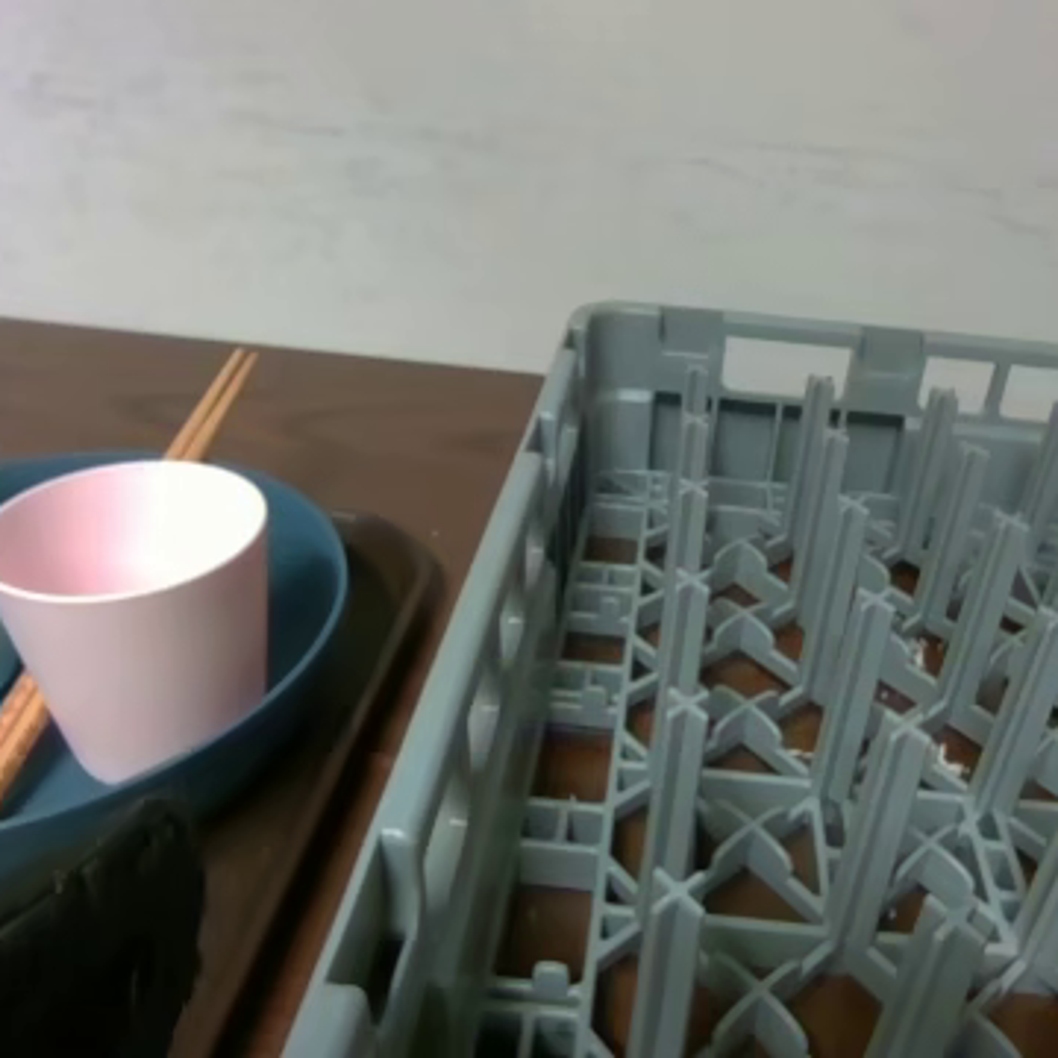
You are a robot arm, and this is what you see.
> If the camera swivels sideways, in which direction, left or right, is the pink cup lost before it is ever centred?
right
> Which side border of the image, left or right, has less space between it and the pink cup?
left
